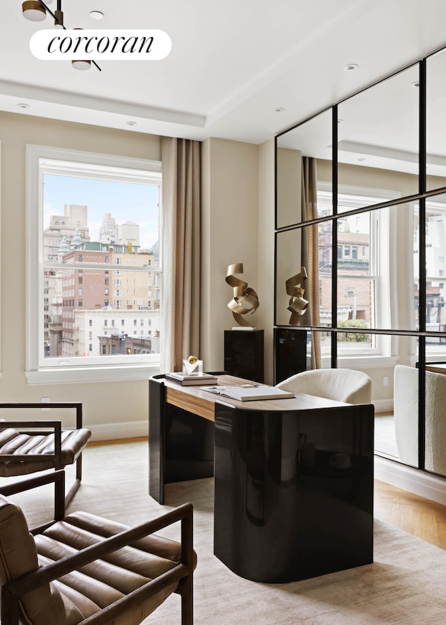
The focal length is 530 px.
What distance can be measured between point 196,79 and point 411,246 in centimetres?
203

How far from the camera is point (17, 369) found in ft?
14.8

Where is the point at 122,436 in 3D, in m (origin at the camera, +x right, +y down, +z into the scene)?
(-0.93, 1.16, 4.90)

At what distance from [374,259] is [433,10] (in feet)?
5.01

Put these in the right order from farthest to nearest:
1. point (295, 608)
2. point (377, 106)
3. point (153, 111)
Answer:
point (153, 111), point (377, 106), point (295, 608)

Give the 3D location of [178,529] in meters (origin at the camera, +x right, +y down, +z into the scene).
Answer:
(-0.24, 1.17, 2.84)

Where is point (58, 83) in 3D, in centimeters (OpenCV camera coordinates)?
(-126, -176, 405)

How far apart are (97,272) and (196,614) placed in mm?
3526

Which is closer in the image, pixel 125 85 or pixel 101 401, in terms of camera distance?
pixel 125 85

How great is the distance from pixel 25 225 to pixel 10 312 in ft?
2.48

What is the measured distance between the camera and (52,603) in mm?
1310

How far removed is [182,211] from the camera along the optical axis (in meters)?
5.04

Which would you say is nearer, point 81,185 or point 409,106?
point 409,106

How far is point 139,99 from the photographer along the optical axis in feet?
14.3

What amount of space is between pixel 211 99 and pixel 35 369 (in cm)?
274

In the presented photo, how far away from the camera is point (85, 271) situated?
4945mm

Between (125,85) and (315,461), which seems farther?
(125,85)

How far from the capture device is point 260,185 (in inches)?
204

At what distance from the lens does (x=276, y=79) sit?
3754 mm

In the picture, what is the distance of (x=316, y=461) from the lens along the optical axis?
2258mm

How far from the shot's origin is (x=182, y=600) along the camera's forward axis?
5.47 ft

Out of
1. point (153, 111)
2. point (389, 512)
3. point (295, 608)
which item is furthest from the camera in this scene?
point (153, 111)

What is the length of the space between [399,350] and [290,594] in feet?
6.12
